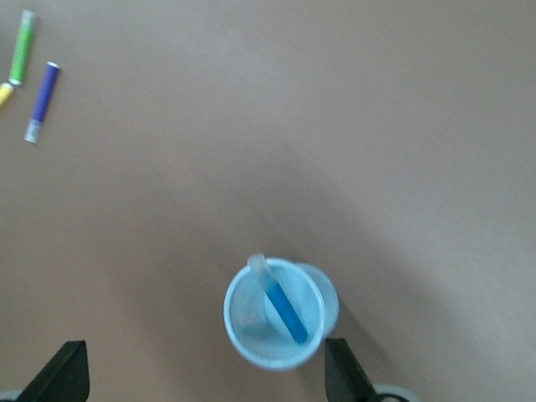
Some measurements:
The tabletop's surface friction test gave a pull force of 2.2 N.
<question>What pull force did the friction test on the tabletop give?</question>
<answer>The friction test gave a pull force of 2.2 N.</answer>
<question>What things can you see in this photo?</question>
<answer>A cup, several markers, gripper fingers and a plain brownish surface.</answer>
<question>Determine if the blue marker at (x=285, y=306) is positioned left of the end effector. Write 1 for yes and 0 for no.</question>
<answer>0</answer>
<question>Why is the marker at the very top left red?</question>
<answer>It isn't red; the marker at the very top left is green with a pale end.</answer>
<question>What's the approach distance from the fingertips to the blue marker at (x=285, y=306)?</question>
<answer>20.0 cm.</answer>
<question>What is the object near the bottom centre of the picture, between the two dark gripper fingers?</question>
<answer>It is a light blue cup with something standing in it.</answer>
